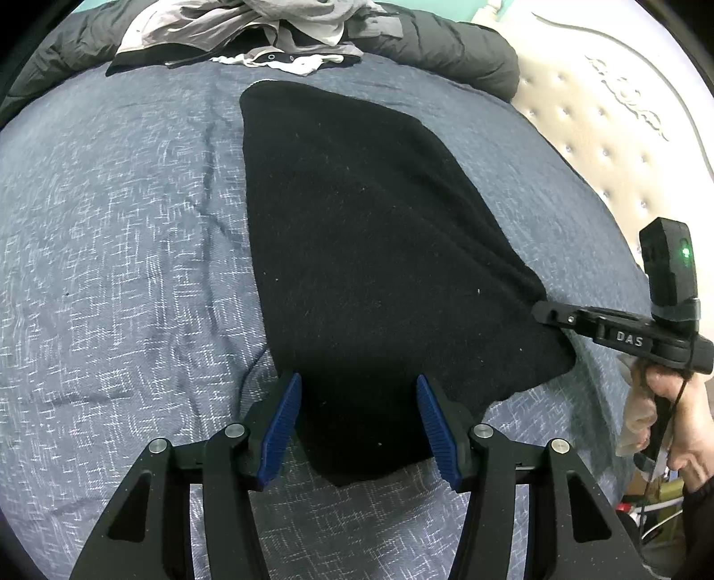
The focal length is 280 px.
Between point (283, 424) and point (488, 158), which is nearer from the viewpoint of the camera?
point (283, 424)

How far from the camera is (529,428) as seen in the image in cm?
18.6

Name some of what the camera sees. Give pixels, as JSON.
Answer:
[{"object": "dark padded jacket", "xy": [455, 49]}, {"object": "blue-grey bedspread", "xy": [111, 232]}]

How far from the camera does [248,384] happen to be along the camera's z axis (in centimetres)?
14.3

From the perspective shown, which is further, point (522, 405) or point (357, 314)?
point (522, 405)

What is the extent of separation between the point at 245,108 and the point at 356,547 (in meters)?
0.336

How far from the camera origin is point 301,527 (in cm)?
11.7

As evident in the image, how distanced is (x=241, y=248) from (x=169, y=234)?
55 mm

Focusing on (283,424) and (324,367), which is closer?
(283,424)

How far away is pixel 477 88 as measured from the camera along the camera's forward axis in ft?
2.080

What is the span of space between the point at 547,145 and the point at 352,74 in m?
0.654

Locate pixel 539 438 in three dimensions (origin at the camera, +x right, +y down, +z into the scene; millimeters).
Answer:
(158, 113, 182)

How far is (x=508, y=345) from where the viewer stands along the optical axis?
168 millimetres

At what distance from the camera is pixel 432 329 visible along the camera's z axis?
0.145 metres

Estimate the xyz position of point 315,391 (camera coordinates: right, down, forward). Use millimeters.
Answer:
(-19, 38, 123)

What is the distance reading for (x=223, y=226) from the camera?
0.570 feet

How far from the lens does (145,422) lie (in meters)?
0.108

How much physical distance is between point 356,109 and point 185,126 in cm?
17.9
